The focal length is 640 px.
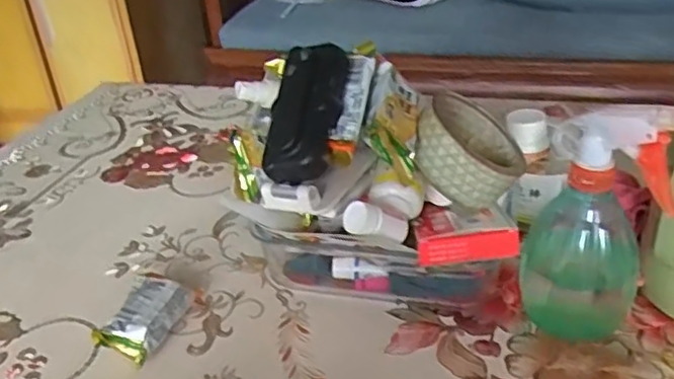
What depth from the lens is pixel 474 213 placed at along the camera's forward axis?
47.9 centimetres

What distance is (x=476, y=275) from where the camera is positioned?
519mm

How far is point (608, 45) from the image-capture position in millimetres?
1295

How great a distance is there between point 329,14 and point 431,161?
1.14 metres

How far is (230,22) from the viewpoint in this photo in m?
1.51

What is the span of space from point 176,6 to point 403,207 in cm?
156.5

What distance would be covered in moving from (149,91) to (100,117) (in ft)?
0.32

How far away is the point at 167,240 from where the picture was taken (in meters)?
0.63

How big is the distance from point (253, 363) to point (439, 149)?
0.21 meters

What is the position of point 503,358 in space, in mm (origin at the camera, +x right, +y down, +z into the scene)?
(123, 125, 474)

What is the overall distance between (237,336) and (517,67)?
41.20 inches

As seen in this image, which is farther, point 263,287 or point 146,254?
point 146,254

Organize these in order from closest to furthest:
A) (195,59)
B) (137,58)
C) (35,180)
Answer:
1. (35,180)
2. (137,58)
3. (195,59)

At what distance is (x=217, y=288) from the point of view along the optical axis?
0.56 metres

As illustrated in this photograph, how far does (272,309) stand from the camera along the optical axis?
21.16 inches

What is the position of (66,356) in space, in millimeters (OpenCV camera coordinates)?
(-214, 132, 506)

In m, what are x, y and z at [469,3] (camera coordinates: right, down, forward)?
(0.307, -0.432, 1.488)

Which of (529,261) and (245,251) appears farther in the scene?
(245,251)

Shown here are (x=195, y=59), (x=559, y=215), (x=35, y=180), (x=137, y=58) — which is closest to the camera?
(x=559, y=215)

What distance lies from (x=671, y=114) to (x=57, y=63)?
175.2 centimetres

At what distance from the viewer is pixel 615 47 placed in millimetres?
1291

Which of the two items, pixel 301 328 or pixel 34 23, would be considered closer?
pixel 301 328

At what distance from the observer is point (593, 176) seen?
434 millimetres
